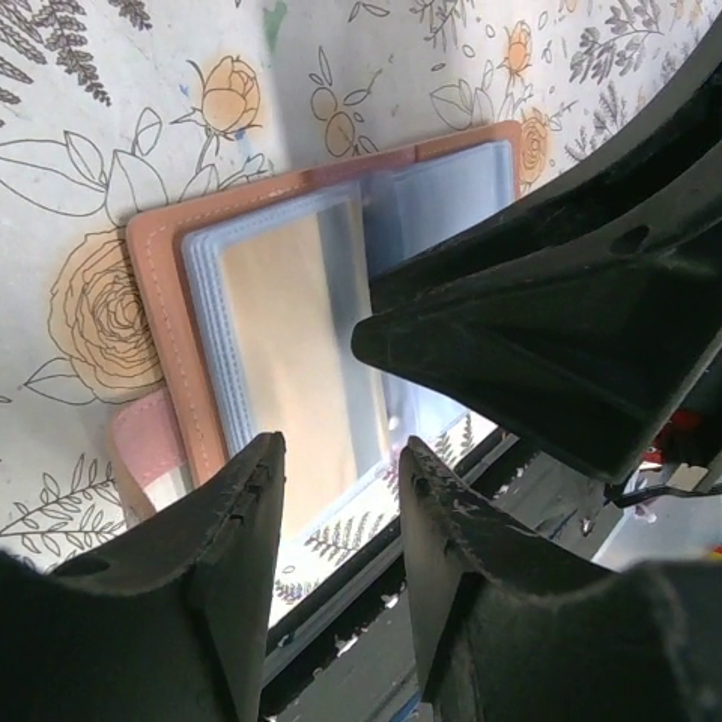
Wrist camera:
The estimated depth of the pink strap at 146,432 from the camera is 0.156 m.
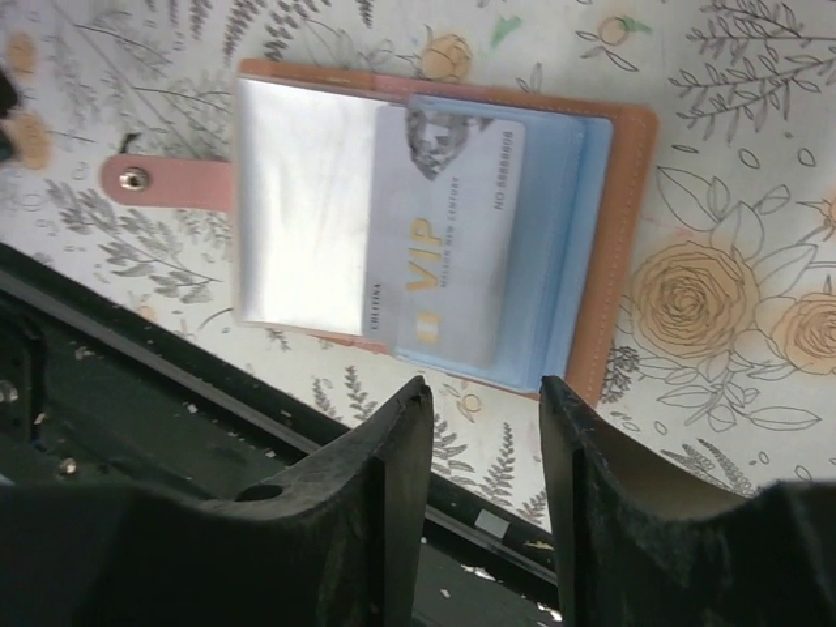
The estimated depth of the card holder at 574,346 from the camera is 0.193 m.
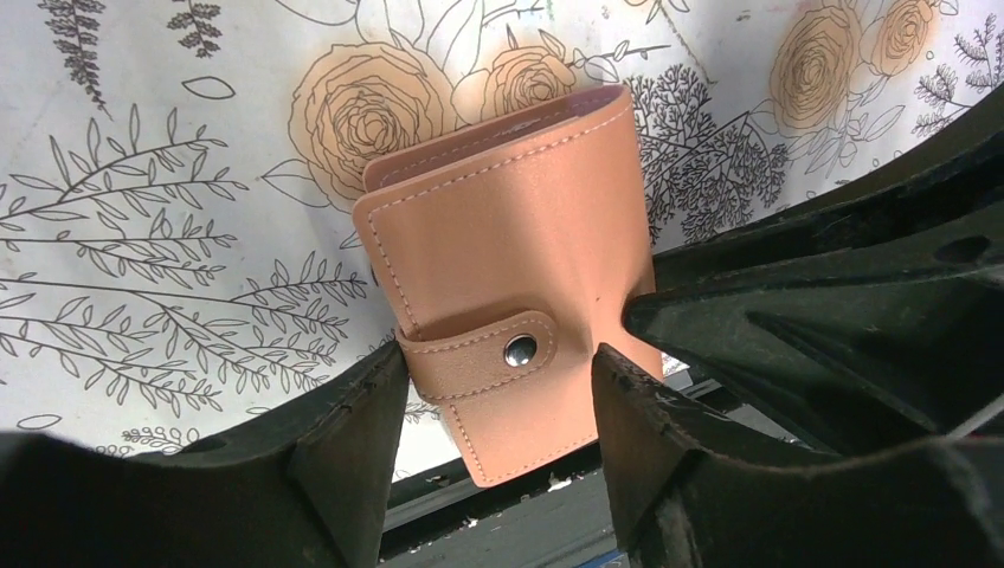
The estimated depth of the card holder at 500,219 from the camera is 0.121 m.
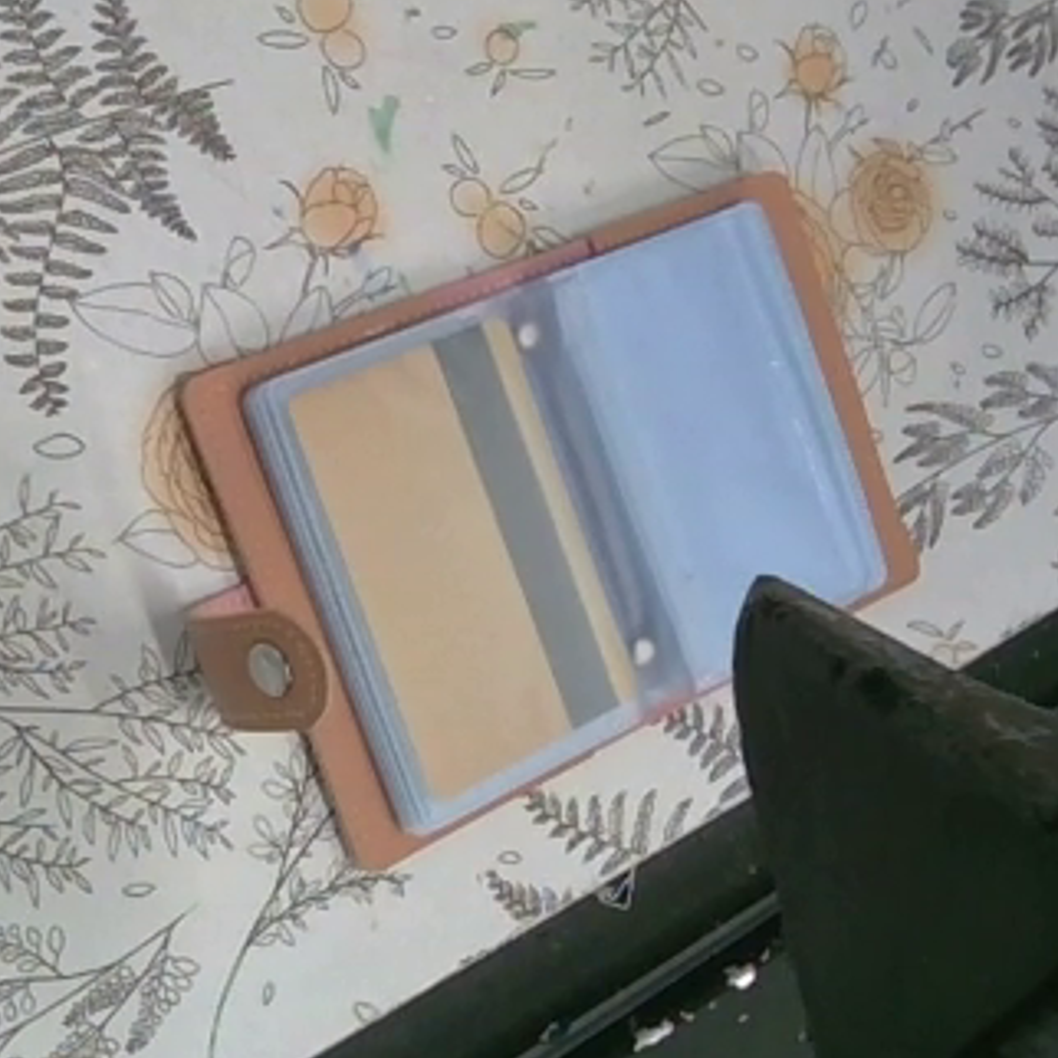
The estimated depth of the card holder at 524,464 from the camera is 0.294 m.
